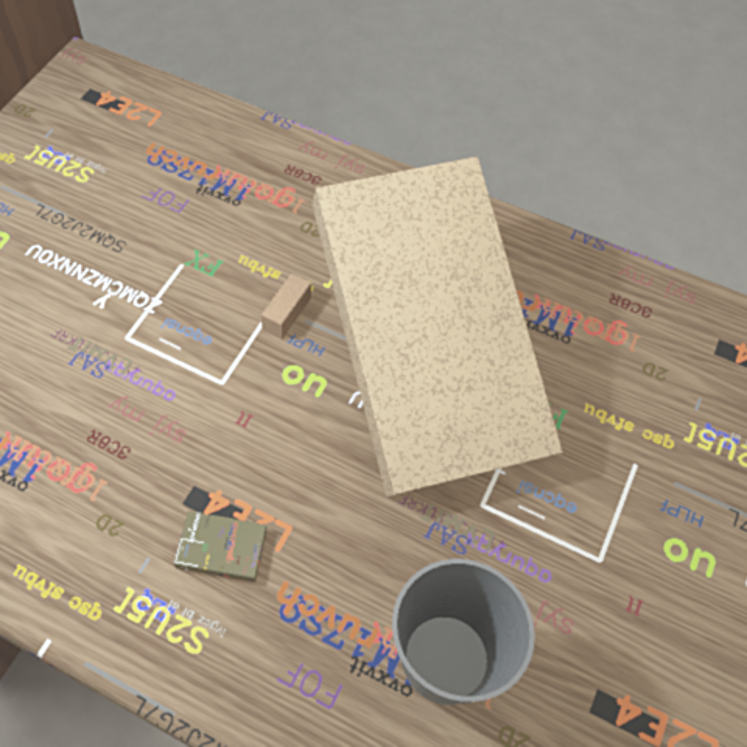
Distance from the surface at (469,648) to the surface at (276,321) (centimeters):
30
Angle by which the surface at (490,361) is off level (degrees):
21
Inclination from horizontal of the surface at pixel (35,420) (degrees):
0
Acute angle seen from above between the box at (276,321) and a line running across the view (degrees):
62
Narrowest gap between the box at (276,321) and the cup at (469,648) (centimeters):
26
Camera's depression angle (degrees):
59
